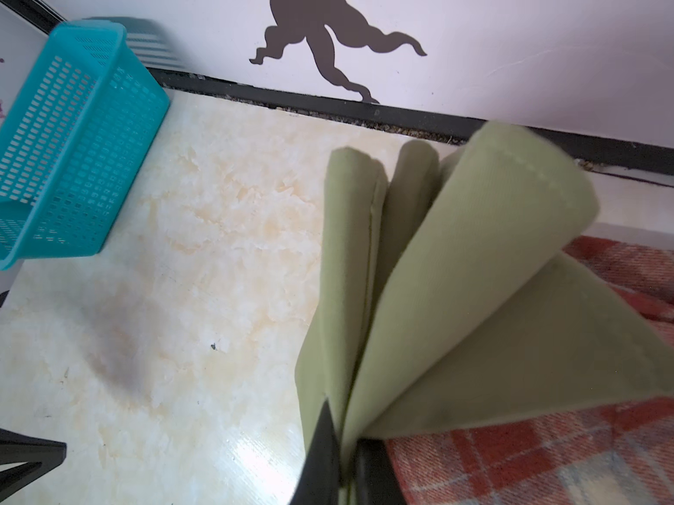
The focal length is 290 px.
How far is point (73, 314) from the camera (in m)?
0.471
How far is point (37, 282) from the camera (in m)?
0.537
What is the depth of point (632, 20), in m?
0.191
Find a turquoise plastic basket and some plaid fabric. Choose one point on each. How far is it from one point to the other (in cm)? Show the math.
Turquoise plastic basket: pixel (68, 152), depth ≈ 38.5 cm
Plaid fabric: pixel (663, 457), depth ≈ 16.4 cm
Gap across the image ≈ 59.7 cm
Depth gap = 38.5 - 16.4 = 22.1 cm
Distance = √(gap across the image² + depth gap²) = √(59.7² + 22.1²) = 63.7 cm
